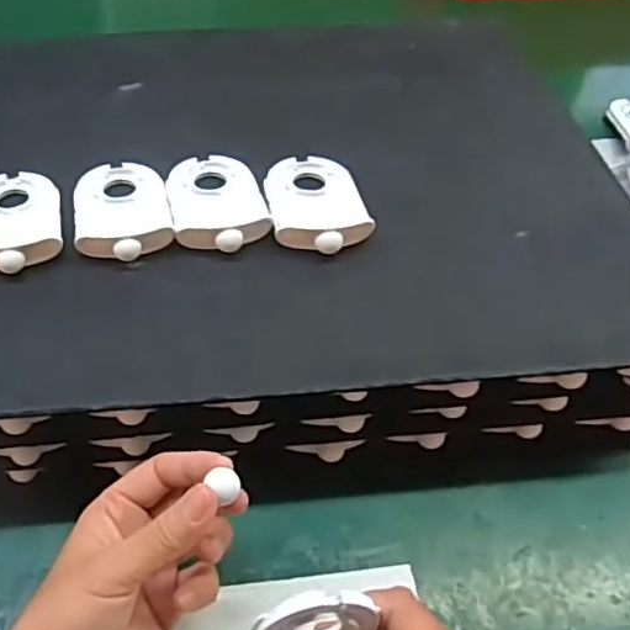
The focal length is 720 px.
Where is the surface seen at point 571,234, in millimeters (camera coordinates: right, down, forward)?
(155, -51, 467)

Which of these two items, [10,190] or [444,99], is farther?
[444,99]

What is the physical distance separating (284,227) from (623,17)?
655 millimetres

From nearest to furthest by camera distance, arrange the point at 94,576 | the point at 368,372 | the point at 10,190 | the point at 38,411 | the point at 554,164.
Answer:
the point at 94,576 < the point at 38,411 < the point at 368,372 < the point at 10,190 < the point at 554,164

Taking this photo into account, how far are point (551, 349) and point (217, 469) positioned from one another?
195 mm

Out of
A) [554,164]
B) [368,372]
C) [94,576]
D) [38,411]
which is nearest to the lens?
[94,576]

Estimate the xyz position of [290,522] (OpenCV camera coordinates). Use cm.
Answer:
(-1.6, 11.5, 41.3)

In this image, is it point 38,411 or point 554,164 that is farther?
point 554,164

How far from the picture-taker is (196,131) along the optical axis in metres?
0.491

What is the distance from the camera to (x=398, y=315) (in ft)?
1.365

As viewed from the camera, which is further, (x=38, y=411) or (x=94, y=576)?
(x=38, y=411)

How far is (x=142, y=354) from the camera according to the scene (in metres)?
0.375

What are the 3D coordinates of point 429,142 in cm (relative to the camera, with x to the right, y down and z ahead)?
(7.7, -12.1, 50.7)

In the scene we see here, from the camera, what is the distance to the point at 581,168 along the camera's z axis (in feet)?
1.675

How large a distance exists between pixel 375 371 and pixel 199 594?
0.461ft

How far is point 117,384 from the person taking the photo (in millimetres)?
361

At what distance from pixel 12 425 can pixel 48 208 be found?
138mm

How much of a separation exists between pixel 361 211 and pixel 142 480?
207 mm

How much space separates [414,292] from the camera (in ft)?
1.401

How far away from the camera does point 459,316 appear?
419mm

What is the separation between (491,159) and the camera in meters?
0.502

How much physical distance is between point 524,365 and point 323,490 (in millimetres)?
132

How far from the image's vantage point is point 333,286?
42.3cm
